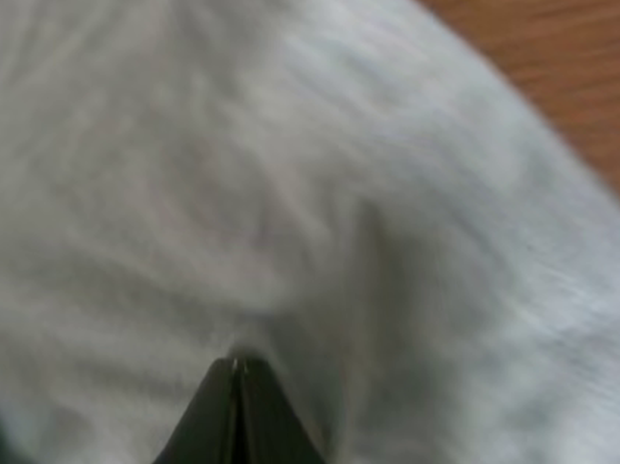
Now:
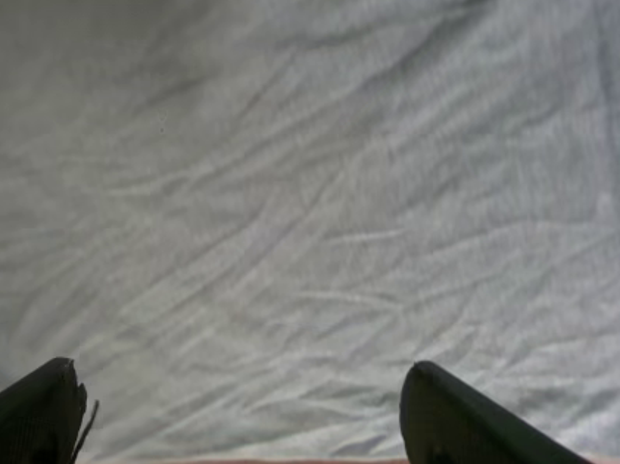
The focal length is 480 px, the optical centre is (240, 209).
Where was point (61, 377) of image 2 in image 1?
on the gripper
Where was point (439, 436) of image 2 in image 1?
on the gripper
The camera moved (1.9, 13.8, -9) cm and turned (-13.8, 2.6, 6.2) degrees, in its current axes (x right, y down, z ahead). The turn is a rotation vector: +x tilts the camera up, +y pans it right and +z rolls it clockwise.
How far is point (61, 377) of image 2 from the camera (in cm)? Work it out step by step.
Same point in image 1: it moves with the camera, so can't triangulate
Estimated depth ≈ 8.5 cm
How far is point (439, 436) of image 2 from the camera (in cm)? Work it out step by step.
Same point in image 1: it moves with the camera, so can't triangulate
Estimated depth ≈ 7.8 cm
